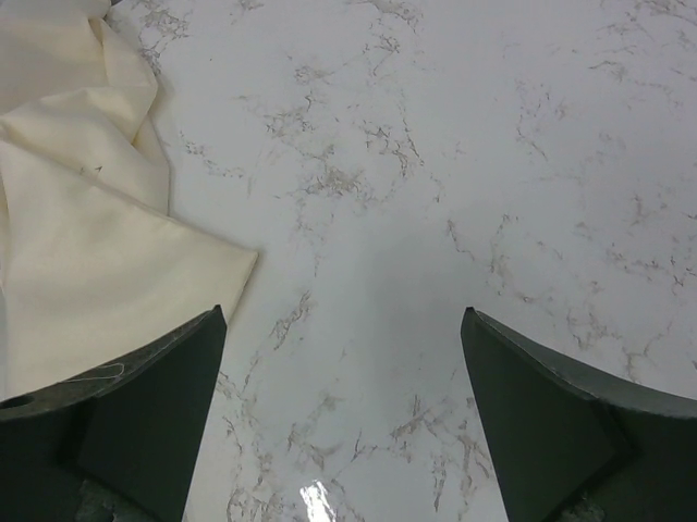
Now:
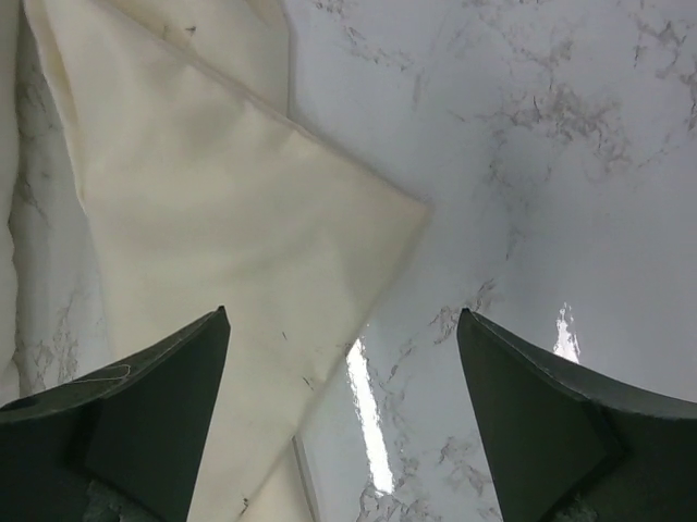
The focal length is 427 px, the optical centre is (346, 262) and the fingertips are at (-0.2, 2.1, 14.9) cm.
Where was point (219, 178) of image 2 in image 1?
[112, 256]
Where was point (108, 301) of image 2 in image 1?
[14, 359]
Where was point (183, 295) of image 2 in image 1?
[77, 343]
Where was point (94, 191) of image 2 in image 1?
[14, 278]
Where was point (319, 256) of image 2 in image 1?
[185, 299]
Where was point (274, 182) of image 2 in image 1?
[154, 255]
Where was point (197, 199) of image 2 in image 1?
[95, 273]
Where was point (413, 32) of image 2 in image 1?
[245, 156]
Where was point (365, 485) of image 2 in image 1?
[231, 494]
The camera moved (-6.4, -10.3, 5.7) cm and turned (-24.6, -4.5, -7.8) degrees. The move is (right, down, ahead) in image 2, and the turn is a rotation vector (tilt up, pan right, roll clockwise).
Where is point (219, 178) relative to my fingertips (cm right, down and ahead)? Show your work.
Same point in image 1: (112, 256)
Lens distortion: small
Corrected for the turn = (112, 256) rotated by (24.6, 4.5, 7.8) degrees = (145, 30)
Parallax in y = 30 − 178 = -148 px
Pixels from centre = 30 − 262 = -232 px
Depth = (focal length × move down − pixels from centre × move ahead) ÷ parallax = (427 × (-10.3) − (-232) × 5.7) ÷ (-148) = (-4398.1 − (-1322.4)) ÷ (-148) = -3075.7 ÷ (-148) = 20.8 cm
Right of the camera = (x − centre x) × depth ÷ focal length = (219 − 346) × 20.8 ÷ 427 = -6.2 cm
Down from the camera = (y − centre y) × depth ÷ focal length = (178 − 262) × 20.8 ÷ 427 = -4.1 cm
From the fingertips = (right, down, depth) − fingertips = (-6.2, -4.1, 20.8) − (-0.2, 2.1, 14.9) = (-6.0, -6.2, 5.9) cm
Between the fingers? no
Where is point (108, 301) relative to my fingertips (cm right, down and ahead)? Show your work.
Same point in image 1: (14, 359)
Lens distortion: small
Corrected for the turn = (14, 359) rotated by (24.6, 4.5, 7.8) degrees = (62, 130)
Parallax in y = 130 − 301 = -171 px
Pixels from centre = 130 − 262 = -132 px
Depth = (focal length × move down − pixels from centre × move ahead) ÷ parallax = (427 × (-10.3) − (-132) × 5.7) ÷ (-171) = (-4398.1 − (-752.4)) ÷ (-171) = -3645.7 ÷ (-171) = 21.3 cm
Right of the camera = (x − centre x) × depth ÷ focal length = (108 − 346) × 21.3 ÷ 427 = -11.9 cm
Down from the camera = (y − centre y) × depth ÷ focal length = (301 − 262) × 21.3 ÷ 427 = 1.9 cm
From the fingertips = (right, down, depth) − fingertips = (-11.9, 1.9, 21.3) − (-0.2, 2.1, 14.9) = (-11.7, -0.2, 6.4) cm
Between the fingers? no
